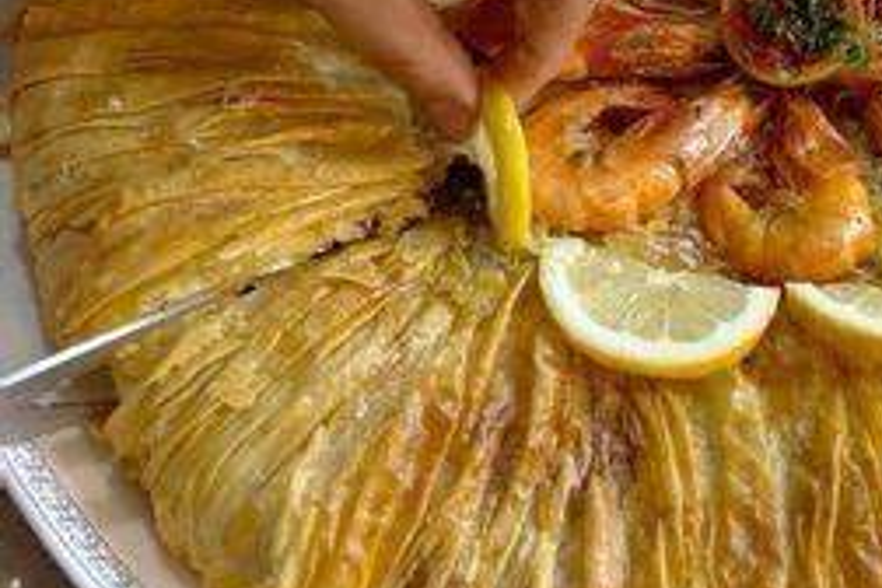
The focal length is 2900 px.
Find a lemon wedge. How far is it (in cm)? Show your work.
Pixel: (649, 309)
Opposite edges: (540, 281), (757, 337)
Size in pixels = √((757 - 540)² + (337 - 281)²) = 224 px
True size ≈ 5.6 cm
Depth = focal length × true size / size in pixels = 2900 × 5.6 / 224 = 72.5 cm
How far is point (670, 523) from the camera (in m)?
0.695
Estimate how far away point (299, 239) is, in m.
0.739
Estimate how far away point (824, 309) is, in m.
0.734
